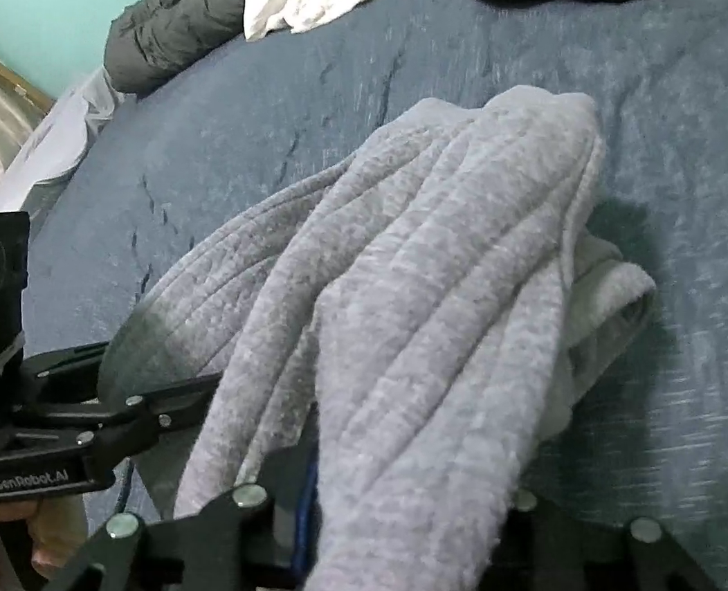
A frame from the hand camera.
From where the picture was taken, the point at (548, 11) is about 40.3 cm away.
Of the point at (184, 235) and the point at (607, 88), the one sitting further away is the point at (184, 235).
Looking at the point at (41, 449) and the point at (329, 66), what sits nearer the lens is the point at (41, 449).
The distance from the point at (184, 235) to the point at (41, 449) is 45.0 cm.
